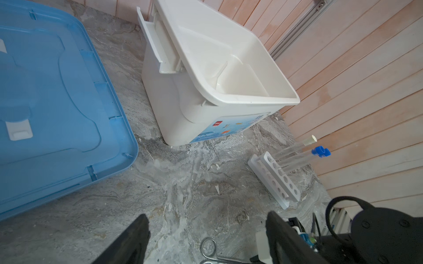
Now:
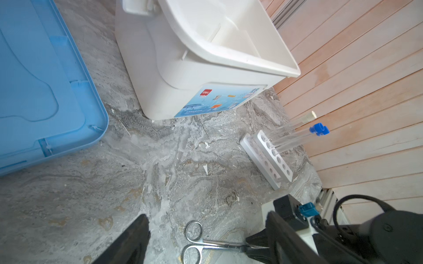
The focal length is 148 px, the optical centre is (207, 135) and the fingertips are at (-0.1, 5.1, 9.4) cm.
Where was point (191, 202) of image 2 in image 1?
[205, 220]
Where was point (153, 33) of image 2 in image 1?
[178, 83]
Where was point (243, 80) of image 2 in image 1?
[249, 112]
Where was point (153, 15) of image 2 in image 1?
[179, 73]
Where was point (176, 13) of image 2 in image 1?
[198, 78]
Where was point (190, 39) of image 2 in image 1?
[208, 94]
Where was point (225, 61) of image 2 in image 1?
[234, 105]
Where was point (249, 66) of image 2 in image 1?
[253, 104]
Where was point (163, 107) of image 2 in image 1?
[182, 136]
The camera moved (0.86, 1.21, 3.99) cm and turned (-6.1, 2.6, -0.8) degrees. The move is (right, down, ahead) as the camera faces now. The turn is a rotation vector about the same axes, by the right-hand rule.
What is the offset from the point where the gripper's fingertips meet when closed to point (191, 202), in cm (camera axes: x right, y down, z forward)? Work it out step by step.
In image 1: (205, 220)
Lens distortion: small
Corrected for the turn = (205, 220) rotated by (6.1, -2.6, 0.8) degrees = (198, 200)
Parallax in x = 198 - 191 = 7 px, too small to triangulate
Depth ≈ 24.8 cm
Right of the camera ≈ -2.6 cm
Down from the camera ≈ 10.4 cm
From the fingertips = (right, down, depth) - fingertips = (-2.6, 10.4, 24.8) - (-0.1, 5.1, 9.4) = (-2.5, 5.3, 15.4) cm
Between the fingers? no
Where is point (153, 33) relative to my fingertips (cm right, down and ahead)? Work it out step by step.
In image 1: (178, 83)
Lens distortion: small
Corrected for the turn = (178, 83) rotated by (6.1, -2.6, 0.8) degrees = (170, 63)
Parallax in y = 63 - 33 = 30 px
Pixels from centre = 63 - 135 = -72 px
Depth = (focal length × move down - pixels from centre × move ahead) / parallax = (148 × 1.21 - (-72) × 3.99) / 30 = (179.08 - (-287.28)) / 30 = 466.36 / 30 = 15.5 cm
Right of the camera ≈ -5.6 cm
Down from the camera ≈ -10.1 cm
From the fingertips = (right, down, depth) - fingertips = (-5.6, -10.1, 15.5) - (-0.1, 5.1, 9.4) = (-5.5, -15.2, 6.1) cm
Between the fingers? no
